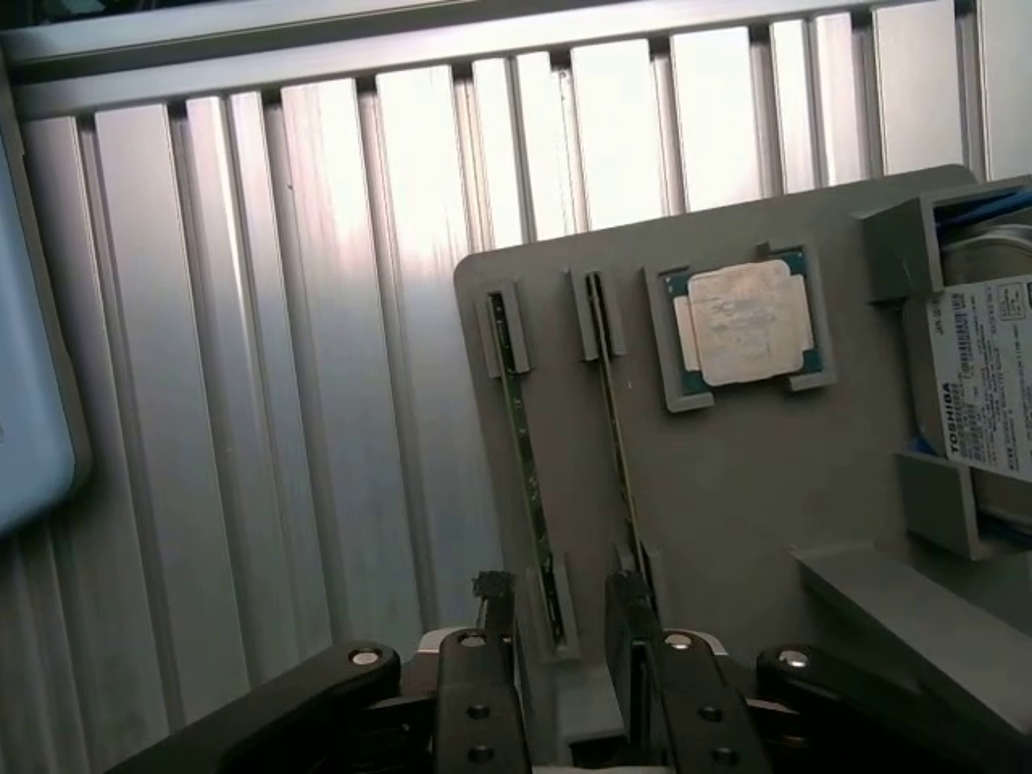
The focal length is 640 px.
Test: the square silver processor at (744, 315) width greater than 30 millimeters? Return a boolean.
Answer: True
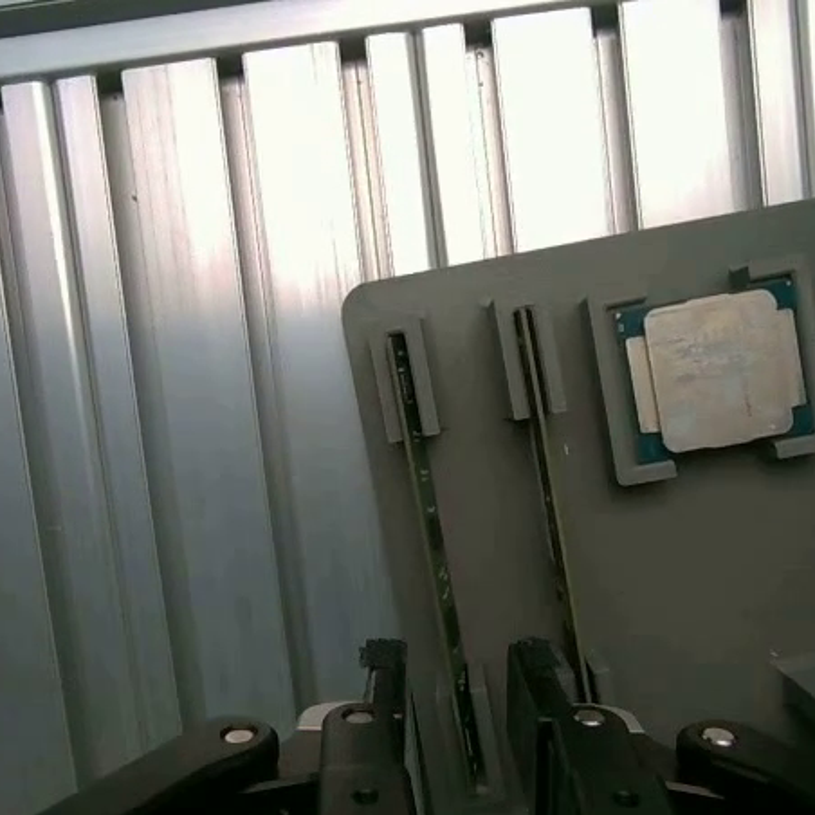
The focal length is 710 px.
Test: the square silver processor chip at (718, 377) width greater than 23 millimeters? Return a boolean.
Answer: True
